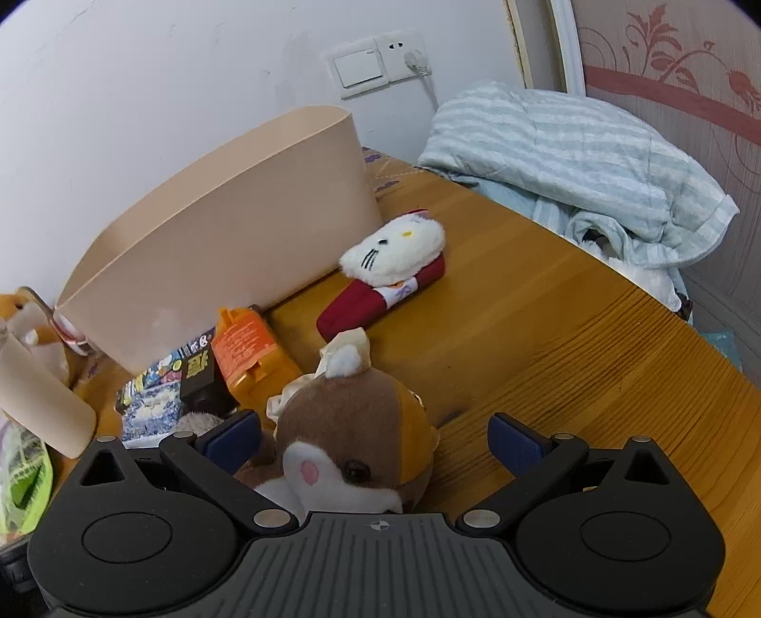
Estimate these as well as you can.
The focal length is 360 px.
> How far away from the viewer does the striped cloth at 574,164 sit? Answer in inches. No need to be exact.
Close to 12 in.
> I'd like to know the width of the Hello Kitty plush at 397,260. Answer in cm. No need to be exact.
Around 5 cm across.
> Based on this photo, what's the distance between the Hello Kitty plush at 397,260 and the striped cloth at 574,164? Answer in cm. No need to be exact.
My estimate is 25 cm.
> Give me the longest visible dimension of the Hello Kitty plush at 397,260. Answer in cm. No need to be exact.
I'd put the Hello Kitty plush at 397,260 at 10 cm.
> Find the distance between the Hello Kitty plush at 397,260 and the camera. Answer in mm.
About 217 mm.
